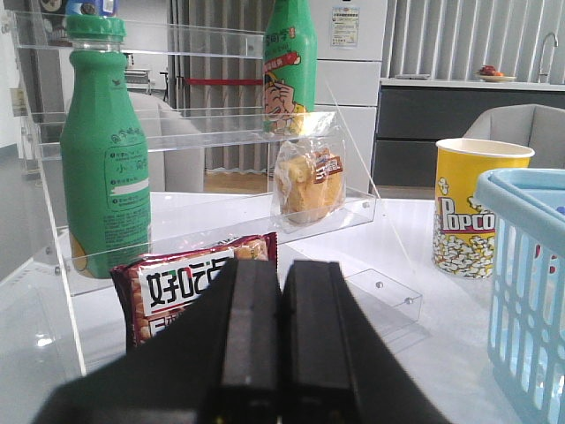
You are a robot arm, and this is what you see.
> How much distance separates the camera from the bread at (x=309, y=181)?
0.46 m
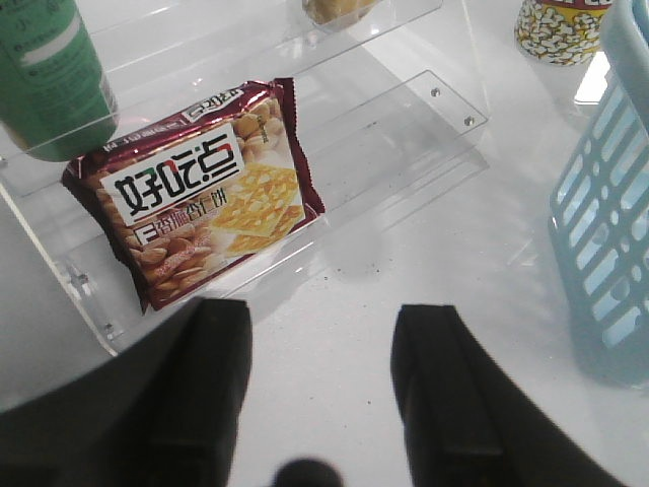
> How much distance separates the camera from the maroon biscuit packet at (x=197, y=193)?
0.31 m
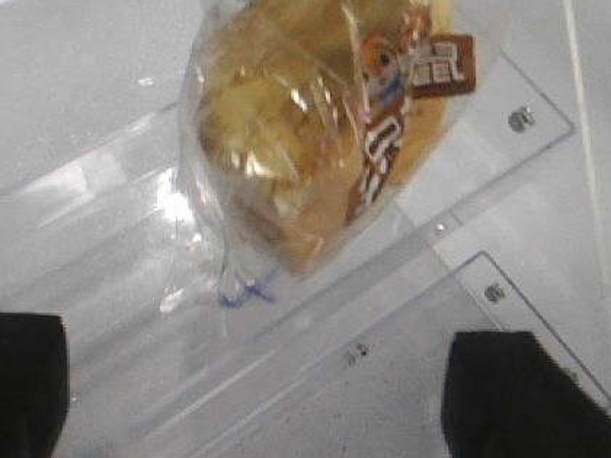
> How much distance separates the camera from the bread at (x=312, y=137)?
0.17 m
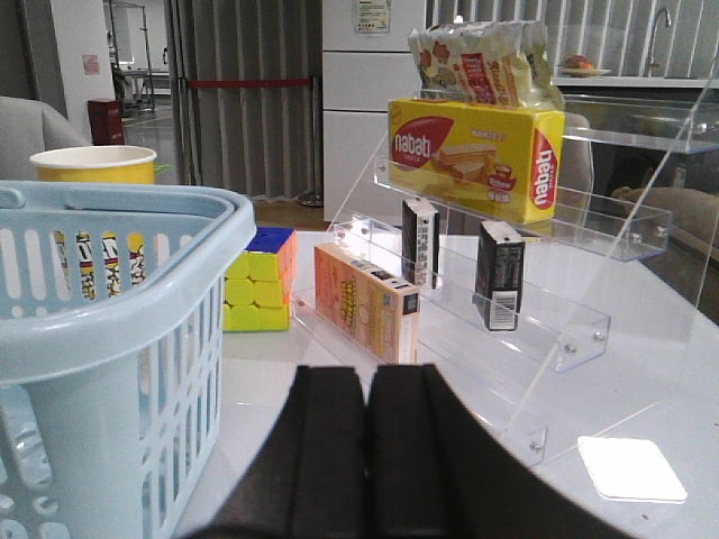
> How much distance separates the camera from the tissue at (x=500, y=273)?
0.41 m
